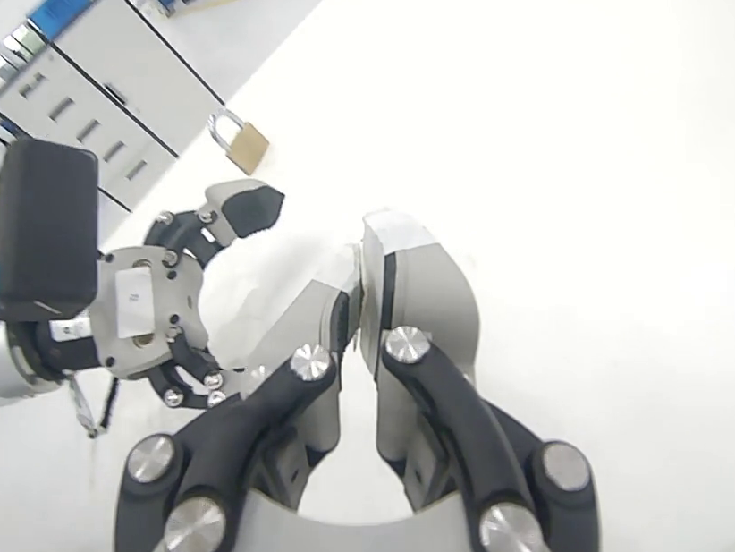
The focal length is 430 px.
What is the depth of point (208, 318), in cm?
33.6
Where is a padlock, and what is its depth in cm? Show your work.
Location: (248, 146)
Edge pixels: (212, 113), (259, 160)
Apparent span = √((259 - 212)² + (160 - 113)²) = 66 px
True span ≈ 6.8 cm
Distance from the camera = focal length × true span / apparent span = 430 × 6.8 / 66 = 44.3 cm
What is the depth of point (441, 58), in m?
0.355
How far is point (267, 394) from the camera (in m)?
0.077
